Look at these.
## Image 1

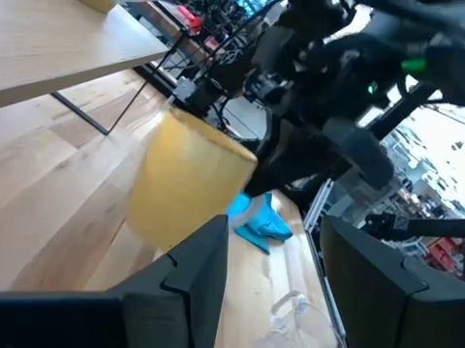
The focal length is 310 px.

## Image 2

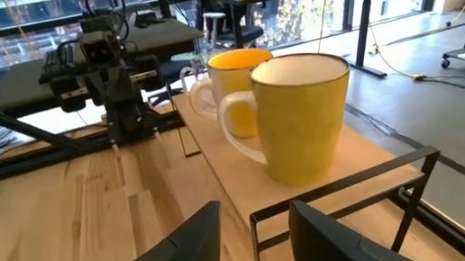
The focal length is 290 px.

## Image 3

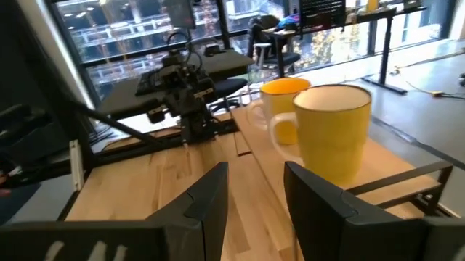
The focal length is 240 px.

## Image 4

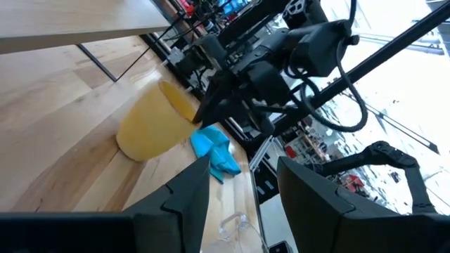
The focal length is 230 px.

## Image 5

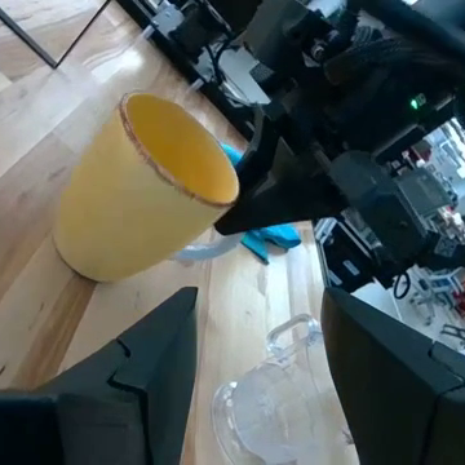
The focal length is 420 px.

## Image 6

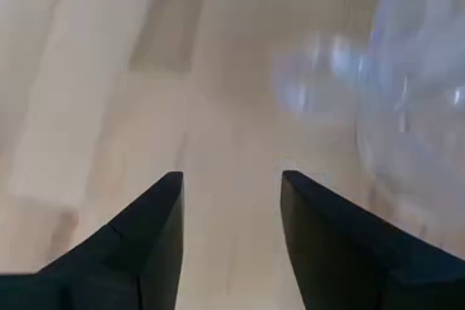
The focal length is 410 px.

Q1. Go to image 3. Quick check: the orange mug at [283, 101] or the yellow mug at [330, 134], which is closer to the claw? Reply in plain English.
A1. The fingertips lie closer to one of the orange mug at [283, 101] and the yellow mug at [330, 134]: the yellow mug.

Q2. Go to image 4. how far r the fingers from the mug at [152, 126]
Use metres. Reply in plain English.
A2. From the end effector fingertips to the mug at [152, 126] it is 0.207 m.

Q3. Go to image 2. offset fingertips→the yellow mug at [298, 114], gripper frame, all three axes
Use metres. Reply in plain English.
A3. Expressed in the hand's own frame, the displacement to the yellow mug at [298, 114] is 0.049 m to the right, 0.005 m up and 0.162 m forward.

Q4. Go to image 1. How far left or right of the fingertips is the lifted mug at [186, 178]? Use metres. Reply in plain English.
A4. For the fingers to line up with the lifted mug at [186, 178], the hand should shift 0.058 m to the left.

